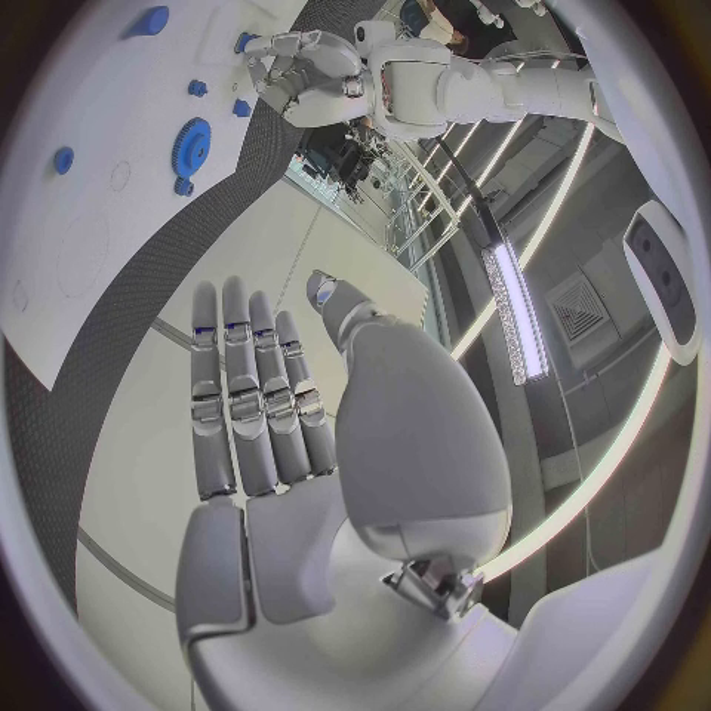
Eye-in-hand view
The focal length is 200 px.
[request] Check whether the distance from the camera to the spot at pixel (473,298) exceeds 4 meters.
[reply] no
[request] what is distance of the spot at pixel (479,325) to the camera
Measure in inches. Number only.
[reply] 57.4
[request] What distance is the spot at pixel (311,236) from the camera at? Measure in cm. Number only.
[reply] 123.0
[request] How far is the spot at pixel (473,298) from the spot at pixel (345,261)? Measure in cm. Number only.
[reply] 184.3
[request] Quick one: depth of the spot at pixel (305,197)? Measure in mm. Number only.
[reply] 1167
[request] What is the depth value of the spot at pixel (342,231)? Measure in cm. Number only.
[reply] 128.0
